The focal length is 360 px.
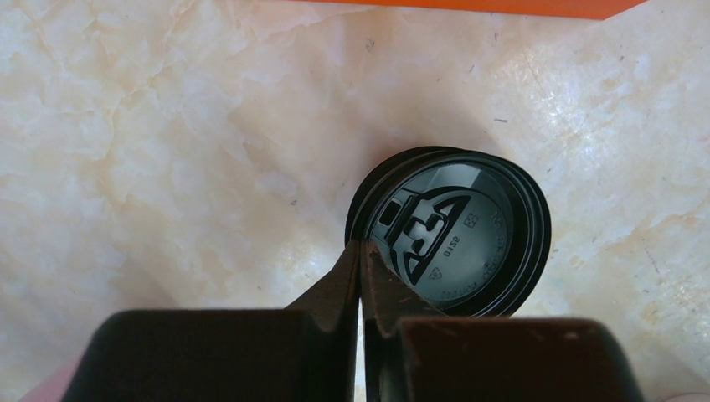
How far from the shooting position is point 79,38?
8.30 inches

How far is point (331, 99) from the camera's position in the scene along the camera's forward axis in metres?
0.206

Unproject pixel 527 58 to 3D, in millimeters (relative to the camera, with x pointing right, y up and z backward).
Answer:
(89, 76, -191)

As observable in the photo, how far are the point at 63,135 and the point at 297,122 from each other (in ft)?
0.500

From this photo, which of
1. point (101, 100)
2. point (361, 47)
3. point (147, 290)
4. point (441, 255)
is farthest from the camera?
point (147, 290)

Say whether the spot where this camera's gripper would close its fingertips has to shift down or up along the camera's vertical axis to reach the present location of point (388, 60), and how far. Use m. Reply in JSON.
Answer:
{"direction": "up", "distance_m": 0.096}

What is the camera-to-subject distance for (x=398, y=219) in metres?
0.167

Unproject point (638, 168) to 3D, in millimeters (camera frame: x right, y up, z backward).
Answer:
(155, 18, -199)

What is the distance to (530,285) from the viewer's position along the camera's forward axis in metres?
0.179

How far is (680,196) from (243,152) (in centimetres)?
25.3

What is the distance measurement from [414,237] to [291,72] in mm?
115

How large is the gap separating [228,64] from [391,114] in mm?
98

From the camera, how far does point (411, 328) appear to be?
0.039 metres

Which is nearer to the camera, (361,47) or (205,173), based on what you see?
(361,47)

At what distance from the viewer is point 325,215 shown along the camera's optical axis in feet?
0.732

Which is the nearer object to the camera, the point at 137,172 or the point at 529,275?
the point at 529,275

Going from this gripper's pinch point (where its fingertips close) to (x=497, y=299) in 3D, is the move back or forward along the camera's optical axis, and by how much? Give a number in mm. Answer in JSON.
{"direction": "forward", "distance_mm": 32}

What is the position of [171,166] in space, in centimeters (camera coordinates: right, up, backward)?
(-11.8, 2.2, -22.5)

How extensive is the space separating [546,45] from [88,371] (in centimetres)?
22.2

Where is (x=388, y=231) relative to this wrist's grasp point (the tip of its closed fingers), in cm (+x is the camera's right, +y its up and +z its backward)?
(1.3, 0.5, -1.8)

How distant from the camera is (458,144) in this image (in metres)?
0.206

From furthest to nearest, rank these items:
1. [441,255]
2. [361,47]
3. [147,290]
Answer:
[147,290] > [361,47] > [441,255]

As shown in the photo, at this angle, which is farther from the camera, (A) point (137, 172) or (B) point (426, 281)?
(A) point (137, 172)

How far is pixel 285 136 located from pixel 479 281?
0.442ft

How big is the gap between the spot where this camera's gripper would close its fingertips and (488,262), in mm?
74

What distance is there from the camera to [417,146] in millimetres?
207

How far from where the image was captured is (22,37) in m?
0.214
